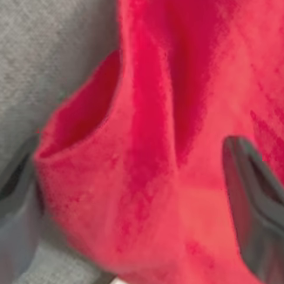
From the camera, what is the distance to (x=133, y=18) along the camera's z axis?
0.350 feet

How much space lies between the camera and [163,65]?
112mm

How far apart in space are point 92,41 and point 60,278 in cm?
6.3

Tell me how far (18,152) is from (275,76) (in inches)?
3.06

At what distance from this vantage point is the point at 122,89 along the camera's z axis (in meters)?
0.10

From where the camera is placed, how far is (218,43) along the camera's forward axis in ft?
0.37

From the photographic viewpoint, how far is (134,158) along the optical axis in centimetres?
10.5

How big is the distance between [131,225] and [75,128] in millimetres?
28

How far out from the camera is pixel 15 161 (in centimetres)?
9.0

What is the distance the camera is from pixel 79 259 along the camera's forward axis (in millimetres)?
117

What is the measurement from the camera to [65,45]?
0.10 metres

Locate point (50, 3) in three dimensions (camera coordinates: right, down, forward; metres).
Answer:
(-0.021, -0.032, 0.096)

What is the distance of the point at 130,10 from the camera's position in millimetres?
106

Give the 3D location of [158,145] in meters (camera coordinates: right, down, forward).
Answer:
(0.004, 0.001, 0.107)

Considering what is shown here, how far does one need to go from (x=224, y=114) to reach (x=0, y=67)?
0.06m

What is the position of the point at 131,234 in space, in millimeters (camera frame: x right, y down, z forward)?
(-3, 23, 107)
